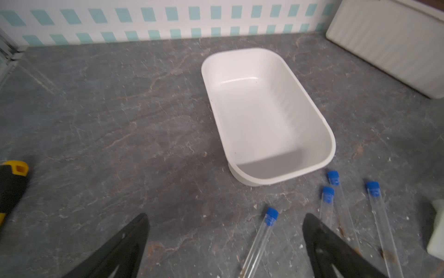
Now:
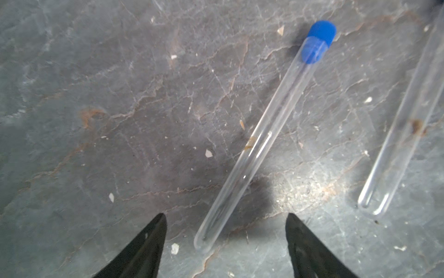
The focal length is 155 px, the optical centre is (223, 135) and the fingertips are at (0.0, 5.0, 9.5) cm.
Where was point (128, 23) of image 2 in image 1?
[185, 197]
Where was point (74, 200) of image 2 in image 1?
out of view
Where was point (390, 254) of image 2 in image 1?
out of view
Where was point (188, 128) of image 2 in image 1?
[208, 260]
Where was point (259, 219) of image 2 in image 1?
out of view
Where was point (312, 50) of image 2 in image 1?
[268, 220]
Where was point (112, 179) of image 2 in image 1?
out of view
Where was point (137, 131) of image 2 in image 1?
[178, 260]
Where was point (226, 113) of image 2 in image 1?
[229, 251]
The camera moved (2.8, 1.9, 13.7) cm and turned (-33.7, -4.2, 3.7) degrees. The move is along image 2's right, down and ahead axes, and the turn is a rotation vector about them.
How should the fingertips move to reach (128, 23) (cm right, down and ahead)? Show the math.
Same point in image 1: (185, 197)
Lens distortion: small, but non-square pixels can throw off triangulation
Estimated depth ≈ 10.8 cm
Right of the camera ≈ -6.7 cm
Down from the camera ≈ -7.3 cm
Offset = (right, down, depth) - fingertips = (-6.7, -7.3, 10.8) - (0.0, 5.0, 9.5) = (-6.7, -12.3, 1.3) cm
Would closing now pinch that exact spot? no
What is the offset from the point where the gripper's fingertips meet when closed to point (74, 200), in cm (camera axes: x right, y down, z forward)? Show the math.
Same point in image 1: out of view, so can't triangulate
Estimated depth ≈ 11.5 cm
Right of the camera ≈ -11.1 cm
Down from the camera ≈ 4.5 cm
Offset = (right, down, depth) - fingertips = (-11.1, 4.5, 11.5) - (0.0, 5.0, 9.5) = (-11.1, -0.5, 2.0) cm
Would closing now pinch that exact spot? no
